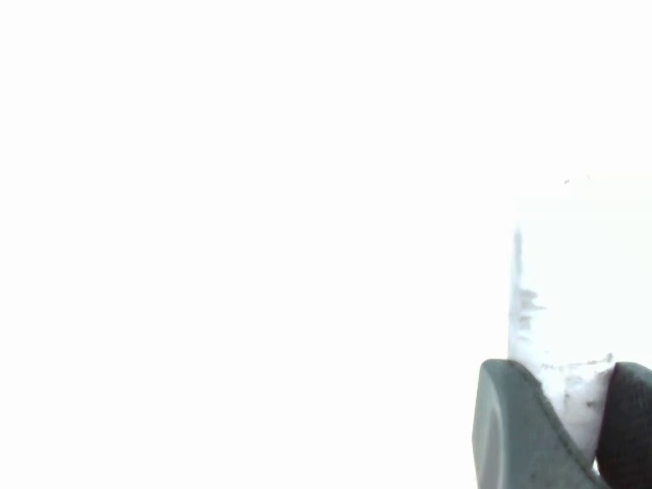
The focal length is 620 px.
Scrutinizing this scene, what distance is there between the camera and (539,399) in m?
0.095

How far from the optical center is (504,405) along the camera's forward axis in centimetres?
9.3

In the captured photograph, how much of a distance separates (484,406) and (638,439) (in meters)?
0.024

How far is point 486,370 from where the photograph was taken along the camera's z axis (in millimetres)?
108

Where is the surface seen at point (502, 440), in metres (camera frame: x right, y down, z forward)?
(0.025, 0.025, 0.085)

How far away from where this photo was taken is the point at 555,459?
7.9 centimetres

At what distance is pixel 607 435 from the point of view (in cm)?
10.9

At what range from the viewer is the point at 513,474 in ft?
0.249

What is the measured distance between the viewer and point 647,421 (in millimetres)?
97

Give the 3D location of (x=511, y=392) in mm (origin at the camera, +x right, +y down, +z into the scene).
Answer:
(29, 21, 97)

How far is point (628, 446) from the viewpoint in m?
0.103

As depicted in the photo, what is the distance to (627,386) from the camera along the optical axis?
0.336 ft

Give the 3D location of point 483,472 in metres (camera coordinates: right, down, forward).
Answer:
(0.027, 0.036, 0.105)
